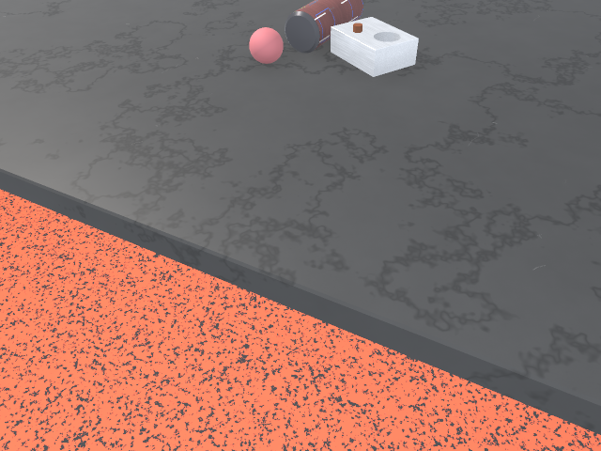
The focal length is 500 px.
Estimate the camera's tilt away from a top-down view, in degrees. 49
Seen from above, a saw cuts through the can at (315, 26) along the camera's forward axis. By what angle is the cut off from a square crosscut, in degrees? 59
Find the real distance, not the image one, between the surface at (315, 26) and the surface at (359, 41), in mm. 64
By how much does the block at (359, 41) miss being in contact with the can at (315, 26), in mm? 4
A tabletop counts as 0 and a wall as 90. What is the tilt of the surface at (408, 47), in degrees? 89
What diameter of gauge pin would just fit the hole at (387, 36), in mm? 33
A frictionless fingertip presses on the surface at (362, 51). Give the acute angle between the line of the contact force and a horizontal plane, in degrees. 0
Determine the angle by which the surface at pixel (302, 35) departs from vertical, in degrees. 0
